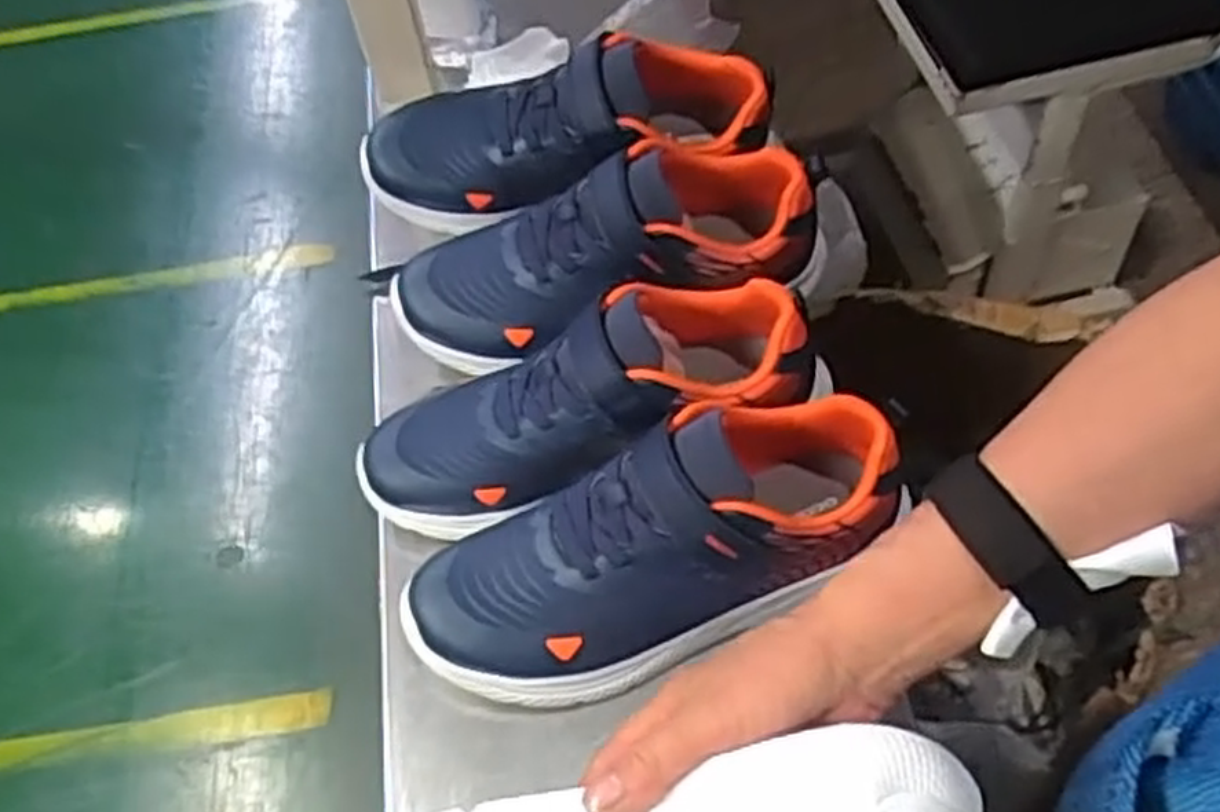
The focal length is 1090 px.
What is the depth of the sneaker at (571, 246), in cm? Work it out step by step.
Opposite edges: (389, 303), (820, 187)
Actual size parallel to the image plane: about 27.1 cm
Size in the image = sqrt((820 - 389)^2 + (303 - 187)^2) = 446 px
Depth = focal length * actual size / size in the image = 1090 * 27.1 / 446 = 66.2 cm
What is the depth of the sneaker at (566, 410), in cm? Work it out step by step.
Opposite edges: (359, 487), (805, 311)
Actual size parallel to the image plane: about 26.9 cm
Size in the image = sqrt((805 - 359)^2 + (487 - 311)^2) = 479 px
Depth = focal length * actual size / size in the image = 1090 * 26.9 / 479 = 61.2 cm
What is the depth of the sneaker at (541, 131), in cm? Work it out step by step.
Opposite edges: (367, 180), (762, 67)
Actual size parallel to the image plane: about 26.4 cm
Size in the image = sqrt((762 - 367)^2 + (180 - 67)^2) = 411 px
Depth = focal length * actual size / size in the image = 1090 * 26.4 / 411 = 70.0 cm
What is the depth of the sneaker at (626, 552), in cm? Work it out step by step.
Opposite edges: (436, 675), (888, 418)
Actual size parallel to the image plane: about 26.5 cm
Size in the image = sqrt((888 - 436)^2 + (675 - 418)^2) = 520 px
Depth = focal length * actual size / size in the image = 1090 * 26.5 / 520 = 55.5 cm
